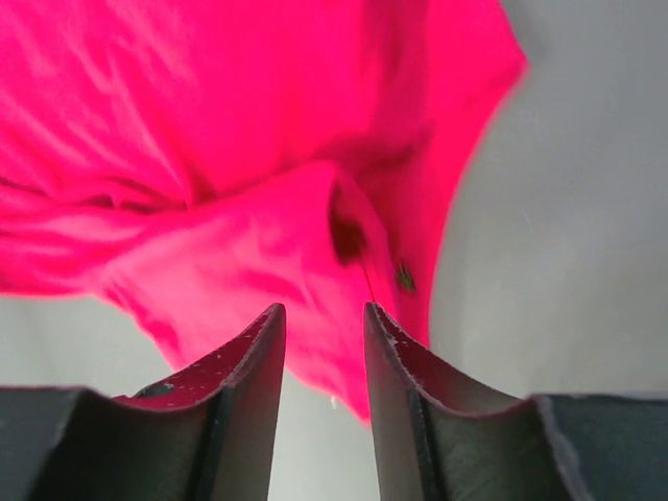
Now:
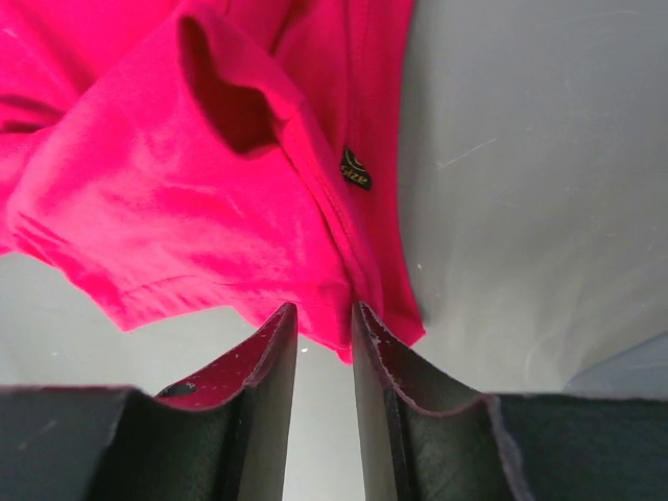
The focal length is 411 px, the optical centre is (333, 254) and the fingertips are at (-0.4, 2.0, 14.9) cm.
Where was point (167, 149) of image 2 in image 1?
[272, 247]
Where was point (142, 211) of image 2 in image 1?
[226, 284]
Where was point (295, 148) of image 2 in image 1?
[371, 261]
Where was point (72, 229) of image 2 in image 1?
[157, 287]
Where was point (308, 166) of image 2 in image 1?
[376, 273]
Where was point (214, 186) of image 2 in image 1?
[293, 275]
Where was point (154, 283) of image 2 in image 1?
[216, 335]
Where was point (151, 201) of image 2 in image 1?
[236, 278]
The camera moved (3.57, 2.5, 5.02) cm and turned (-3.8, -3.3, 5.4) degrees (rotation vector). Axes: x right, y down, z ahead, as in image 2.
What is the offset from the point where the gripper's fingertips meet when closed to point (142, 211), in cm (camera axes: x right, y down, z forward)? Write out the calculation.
Same point in image 1: (226, 284)
Lens distortion: small
With the camera's turn undone = (226, 284) rotated by (3.8, 3.3, -5.4) degrees = (253, 265)
Disparity in x = 253 - 142 = 111 px
Pixels from centre = 253 - 333 = -80 px
Depth = (focal length * move right - pixels from centre * move ahead) / disparity = (411 * 3.57 - (-80) * 5.02) / 111 = (1467.27 - (-401.6)) / 111 = 1868.87 / 111 = 16.8 cm
Right of the camera = (x - centre x) * depth / focal length = (142 - 333) * 16.8 / 411 = -7.8 cm
Down from the camera = (y - centre y) * depth / focal length = (211 - 254) * 16.8 / 411 = -1.8 cm
Offset = (right, down, depth) - fingertips = (-7.8, -1.8, 16.8) - (-0.4, 2.0, 14.9) = (-7.4, -3.8, 1.9) cm
If I closed now, would that point be between the fingertips? no
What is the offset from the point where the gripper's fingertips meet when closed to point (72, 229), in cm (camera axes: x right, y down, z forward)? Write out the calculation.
Same point in image 1: (157, 287)
Lens distortion: small
With the camera's turn undone = (157, 287) rotated by (3.8, 3.3, -5.4) degrees = (188, 274)
Disparity in x = 188 - 72 = 116 px
Pixels from centre = 188 - 333 = -145 px
Depth = (focal length * move right - pixels from centre * move ahead) / disparity = (411 * 3.57 - (-145) * 5.02) / 116 = (1467.27 - (-727.9)) / 116 = 2195.17 / 116 = 18.9 cm
Right of the camera ≈ -12.2 cm
Down from the camera ≈ -1.2 cm
Offset = (right, down, depth) - fingertips = (-12.2, -1.2, 18.9) - (-0.4, 2.0, 14.9) = (-11.8, -3.2, 4.0) cm
If I closed now, would that point be between the fingertips? no
